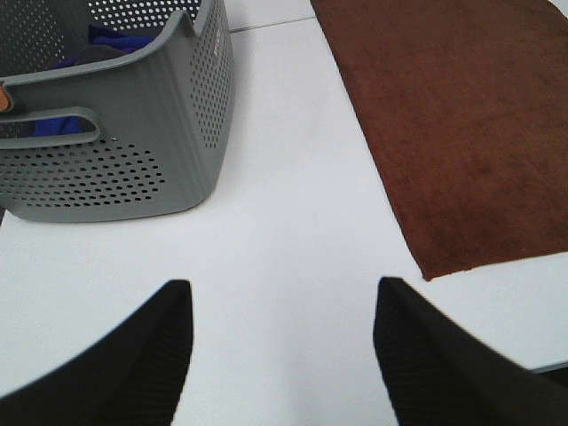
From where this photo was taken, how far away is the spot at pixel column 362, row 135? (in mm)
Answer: 516
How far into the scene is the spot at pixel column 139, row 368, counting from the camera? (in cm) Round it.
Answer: 8
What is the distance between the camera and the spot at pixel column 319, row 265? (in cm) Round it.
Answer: 41
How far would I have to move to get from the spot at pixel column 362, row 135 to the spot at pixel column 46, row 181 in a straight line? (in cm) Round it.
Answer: 34
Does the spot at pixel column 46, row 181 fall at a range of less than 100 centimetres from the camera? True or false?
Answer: True
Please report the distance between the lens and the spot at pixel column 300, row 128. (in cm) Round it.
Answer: 53
